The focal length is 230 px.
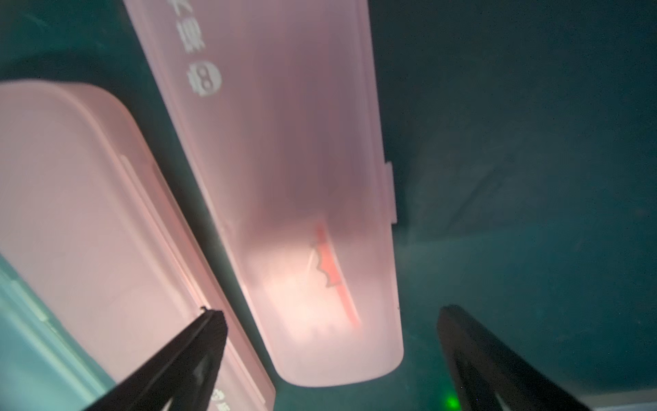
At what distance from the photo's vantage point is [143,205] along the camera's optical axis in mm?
102

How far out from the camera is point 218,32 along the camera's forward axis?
0.09 meters

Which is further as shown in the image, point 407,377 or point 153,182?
point 407,377

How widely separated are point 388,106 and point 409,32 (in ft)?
0.08

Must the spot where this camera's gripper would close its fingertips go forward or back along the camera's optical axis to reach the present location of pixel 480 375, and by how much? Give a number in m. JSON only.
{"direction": "back", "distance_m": 0.019}

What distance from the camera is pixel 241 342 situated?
14.0 centimetres

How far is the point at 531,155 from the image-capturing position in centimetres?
10.7

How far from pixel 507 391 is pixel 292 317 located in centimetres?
9.8

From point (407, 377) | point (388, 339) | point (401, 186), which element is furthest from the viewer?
point (407, 377)

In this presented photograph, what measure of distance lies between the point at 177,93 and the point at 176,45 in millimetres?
16

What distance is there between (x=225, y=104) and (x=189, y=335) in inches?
3.22

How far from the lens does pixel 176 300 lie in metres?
0.12

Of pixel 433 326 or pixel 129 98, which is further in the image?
pixel 433 326

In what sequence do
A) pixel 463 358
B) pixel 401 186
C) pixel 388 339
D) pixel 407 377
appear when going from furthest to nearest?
1. pixel 407 377
2. pixel 388 339
3. pixel 401 186
4. pixel 463 358

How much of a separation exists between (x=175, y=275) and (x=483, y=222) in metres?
0.16

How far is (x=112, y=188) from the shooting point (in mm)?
99

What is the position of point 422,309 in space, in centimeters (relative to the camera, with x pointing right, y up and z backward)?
(5.7, -6.2, -13.8)

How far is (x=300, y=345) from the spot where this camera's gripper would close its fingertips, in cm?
5.5

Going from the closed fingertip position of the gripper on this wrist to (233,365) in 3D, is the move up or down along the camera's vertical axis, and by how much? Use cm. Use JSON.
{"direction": "down", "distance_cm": 4.4}

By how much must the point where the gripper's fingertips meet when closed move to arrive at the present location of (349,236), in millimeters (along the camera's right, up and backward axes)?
(10, 33, -19)

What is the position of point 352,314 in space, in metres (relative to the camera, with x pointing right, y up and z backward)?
(0.014, -0.061, -0.130)

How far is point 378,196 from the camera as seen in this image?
0.357ft

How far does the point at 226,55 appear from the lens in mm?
88

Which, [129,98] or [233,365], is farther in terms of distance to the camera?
[233,365]

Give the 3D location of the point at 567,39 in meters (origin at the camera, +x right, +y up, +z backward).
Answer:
(0.095, 0.058, -0.091)

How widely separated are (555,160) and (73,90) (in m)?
0.20

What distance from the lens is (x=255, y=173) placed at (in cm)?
10.3
